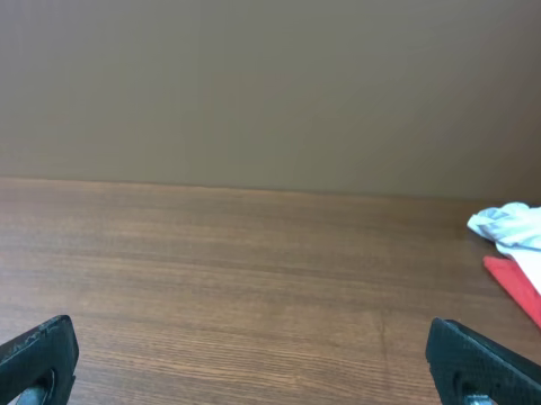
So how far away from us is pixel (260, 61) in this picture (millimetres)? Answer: Maybe 538 mm.
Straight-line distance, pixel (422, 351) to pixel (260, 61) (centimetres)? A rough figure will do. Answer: Approximately 43 cm.
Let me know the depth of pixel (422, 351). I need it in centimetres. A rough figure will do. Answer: Pixel (422, 351) sits about 33 cm away.
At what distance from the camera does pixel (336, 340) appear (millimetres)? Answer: 337 mm.
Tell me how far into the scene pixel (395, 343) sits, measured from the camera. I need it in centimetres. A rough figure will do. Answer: About 34 cm from the camera.
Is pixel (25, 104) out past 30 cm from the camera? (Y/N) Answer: Y
